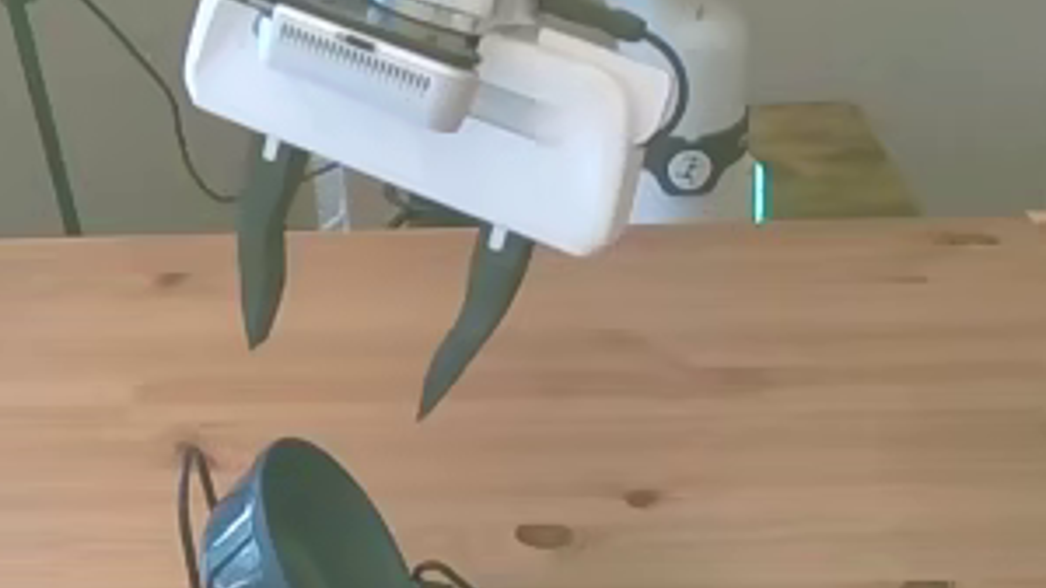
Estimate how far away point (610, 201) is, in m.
0.539
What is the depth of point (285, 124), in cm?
58.1
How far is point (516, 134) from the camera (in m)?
0.545
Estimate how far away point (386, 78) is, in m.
0.562
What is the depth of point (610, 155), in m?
0.533
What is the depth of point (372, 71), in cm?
56.3
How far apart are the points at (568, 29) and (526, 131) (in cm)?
4.3
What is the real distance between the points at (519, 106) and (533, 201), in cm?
3.8
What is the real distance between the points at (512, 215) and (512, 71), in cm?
5.7
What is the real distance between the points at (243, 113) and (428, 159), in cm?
8.8
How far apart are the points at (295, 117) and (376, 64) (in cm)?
4.3
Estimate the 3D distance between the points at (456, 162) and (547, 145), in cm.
4.0
